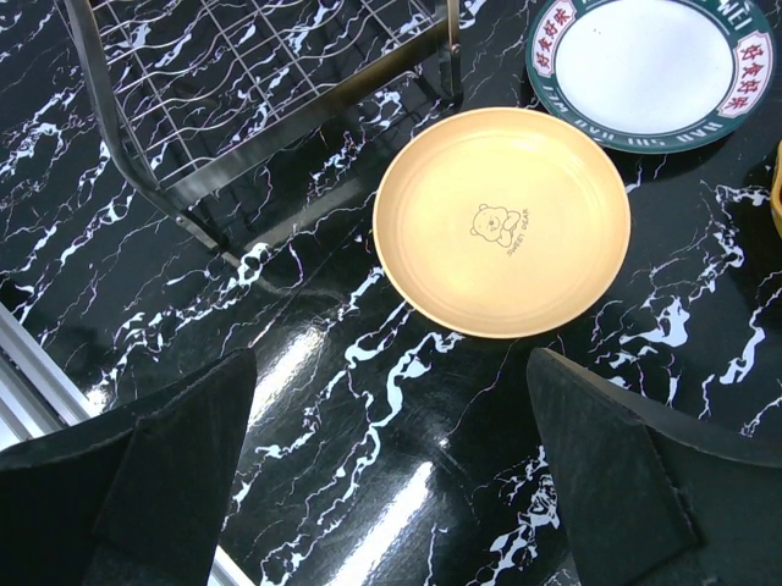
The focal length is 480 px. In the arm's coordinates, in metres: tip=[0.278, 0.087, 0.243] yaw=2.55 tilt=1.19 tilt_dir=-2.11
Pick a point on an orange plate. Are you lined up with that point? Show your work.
Orange plate: pixel (504, 220)
Where the gripper would land if lowered vertically: (429, 418)
Gap right in the image: about 0.067 m
Gap up in the image: about 0.160 m
Image right, in the arm's axes = (cos(yaw), sin(yaw)) = (cos(2.55), sin(2.55)) = (-0.830, 0.558)
Image up, in the arm's axes = (-sin(yaw), cos(yaw)) = (-0.558, -0.830)
Move = gap right * image right + gap up * image up = 0.067 * (-0.830, 0.558) + 0.160 * (-0.558, -0.830) = (-0.145, -0.095) m
New position = tip + move = (0.278, 0.087) + (-0.145, -0.095) = (0.133, -0.008) m
Distance to move = sqrt((-0.145)^2 + (-0.095)^2) = 0.173 m
Lined up (within 0.02 m)? 0.173 >= 0.02, so no
